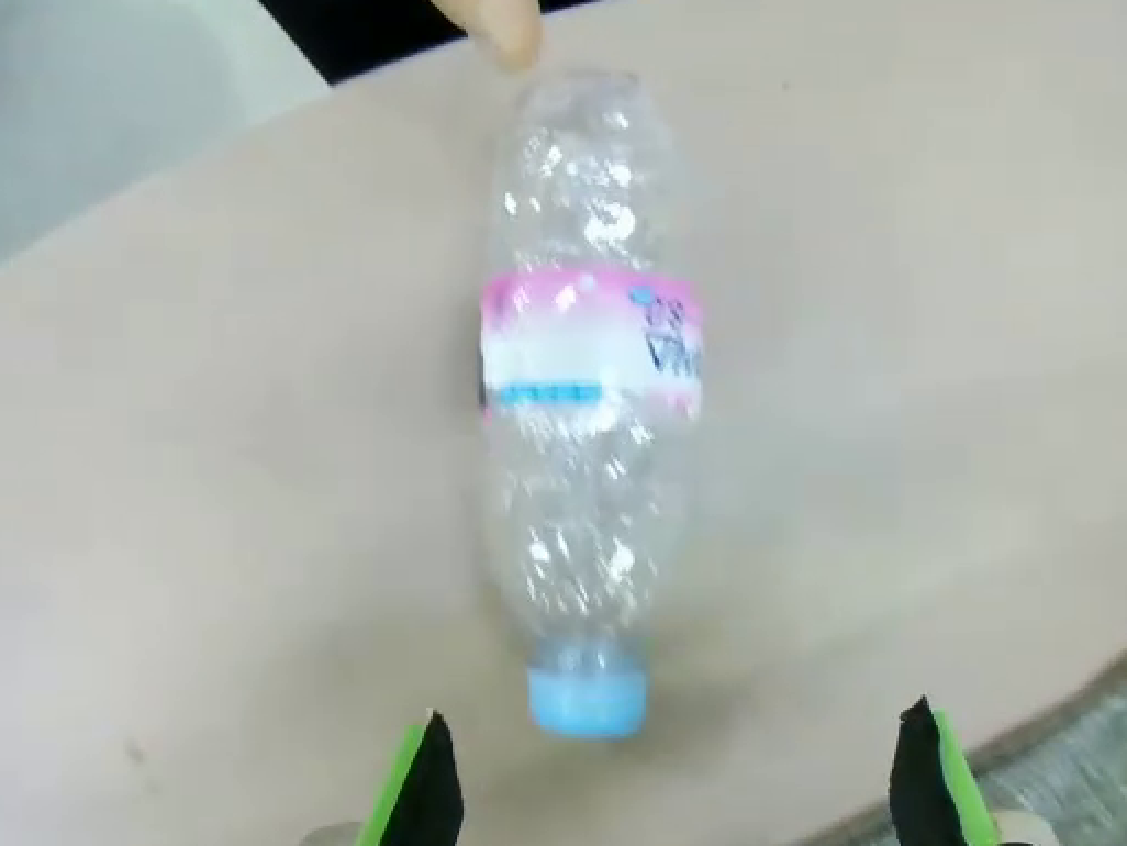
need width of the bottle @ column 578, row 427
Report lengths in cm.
~5.5 centimetres.
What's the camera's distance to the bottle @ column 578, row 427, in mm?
~188 millimetres.
